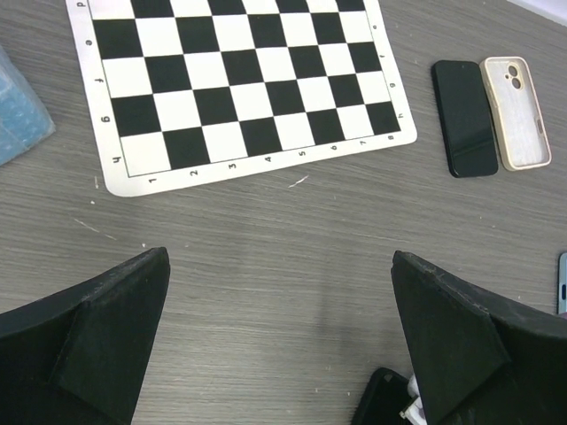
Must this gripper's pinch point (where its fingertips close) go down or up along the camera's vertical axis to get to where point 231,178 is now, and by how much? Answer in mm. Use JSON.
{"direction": "up", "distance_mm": 51}

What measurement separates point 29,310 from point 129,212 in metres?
0.260

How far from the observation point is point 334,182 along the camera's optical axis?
40.3 centimetres

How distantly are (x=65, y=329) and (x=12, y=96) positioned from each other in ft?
0.840

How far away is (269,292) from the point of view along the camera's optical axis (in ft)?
1.191

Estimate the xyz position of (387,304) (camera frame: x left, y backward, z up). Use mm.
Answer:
(-109, -400, -96)

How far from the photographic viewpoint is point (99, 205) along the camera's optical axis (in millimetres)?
328

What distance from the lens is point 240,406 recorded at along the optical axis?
338 millimetres

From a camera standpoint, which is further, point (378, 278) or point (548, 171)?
point (548, 171)

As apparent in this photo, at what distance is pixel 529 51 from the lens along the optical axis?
21.00 inches

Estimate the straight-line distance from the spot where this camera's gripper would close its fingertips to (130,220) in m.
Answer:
0.227

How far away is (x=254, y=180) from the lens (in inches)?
14.79

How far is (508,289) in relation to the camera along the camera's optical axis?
17.93 inches

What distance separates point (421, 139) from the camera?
0.448m

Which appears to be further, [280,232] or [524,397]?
[280,232]

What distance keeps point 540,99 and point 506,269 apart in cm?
25.2

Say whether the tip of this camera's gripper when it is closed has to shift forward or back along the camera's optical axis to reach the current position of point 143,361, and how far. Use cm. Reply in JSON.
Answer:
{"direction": "back", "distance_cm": 2.4}

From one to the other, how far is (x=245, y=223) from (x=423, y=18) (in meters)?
0.352

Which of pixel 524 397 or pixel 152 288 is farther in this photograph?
pixel 152 288

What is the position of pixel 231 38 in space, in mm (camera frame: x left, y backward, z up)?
(53, -389, 178)

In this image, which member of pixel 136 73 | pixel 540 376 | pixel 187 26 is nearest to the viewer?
pixel 540 376

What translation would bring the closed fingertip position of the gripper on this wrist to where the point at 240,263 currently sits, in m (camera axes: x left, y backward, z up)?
(0.038, -0.210, -0.029)

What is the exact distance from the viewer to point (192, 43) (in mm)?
376

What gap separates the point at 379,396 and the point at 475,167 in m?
0.287

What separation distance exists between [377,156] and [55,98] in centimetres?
31.9

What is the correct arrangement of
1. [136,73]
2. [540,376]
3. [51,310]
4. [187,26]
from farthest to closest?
[187,26]
[136,73]
[51,310]
[540,376]

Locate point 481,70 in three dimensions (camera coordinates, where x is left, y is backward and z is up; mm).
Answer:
(-258, -494, 186)
